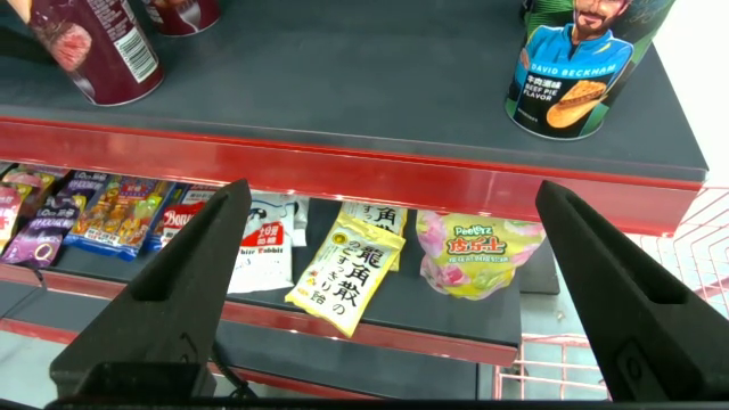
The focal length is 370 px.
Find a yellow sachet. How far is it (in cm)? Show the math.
Position in the image: (340, 279)
Opposite edges: (318, 316), (371, 225)
Size in pixels = sqrt((371 - 318)^2 + (316 - 225)^2) = 105 px
Real size: about 18.6 cm
Depth = focal length * real size / size in pixels = 370 * 18.6 / 105 = 65.5 cm
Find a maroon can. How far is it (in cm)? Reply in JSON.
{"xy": [183, 17], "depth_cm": 34.6}
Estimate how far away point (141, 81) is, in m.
0.297
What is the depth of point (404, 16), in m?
0.360
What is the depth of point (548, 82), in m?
0.221
